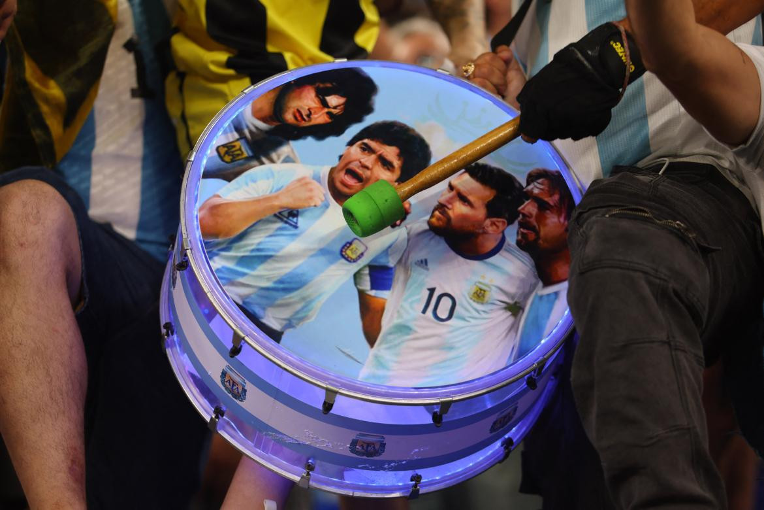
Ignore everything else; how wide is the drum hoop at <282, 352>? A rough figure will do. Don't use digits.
Forty-five centimetres.

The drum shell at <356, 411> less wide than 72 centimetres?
Yes.

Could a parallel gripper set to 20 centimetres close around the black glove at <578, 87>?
Yes.

